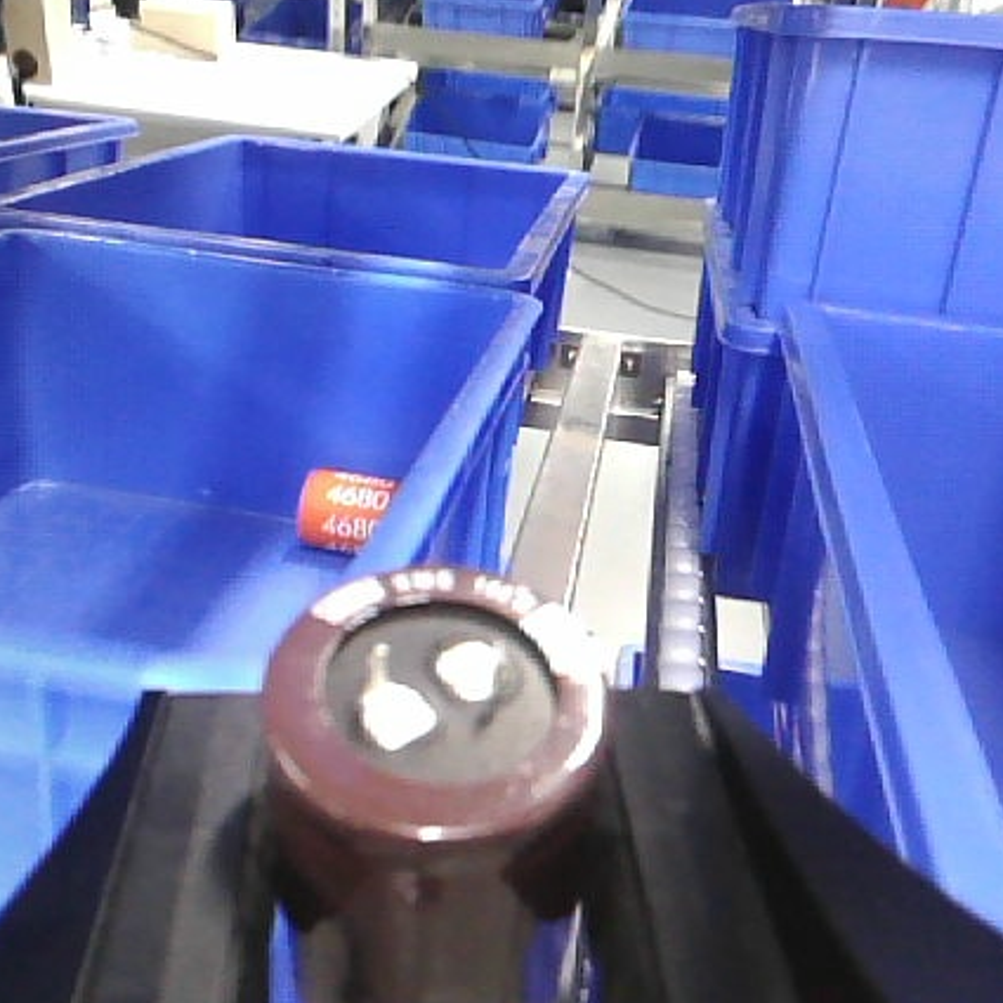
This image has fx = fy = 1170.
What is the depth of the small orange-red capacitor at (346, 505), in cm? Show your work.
True span ~ 4.5 cm
Edge pixels: (339, 550), (352, 473)
Span in the image = sqrt((352 - 339)**2 + (550 - 473)**2) = 78 px
Distance from the camera = focal length * true span / span in the image = 1170 * 4.5 / 78 = 67.5 cm
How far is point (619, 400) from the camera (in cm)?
113.8
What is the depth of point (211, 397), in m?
0.691
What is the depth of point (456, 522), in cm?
46.2
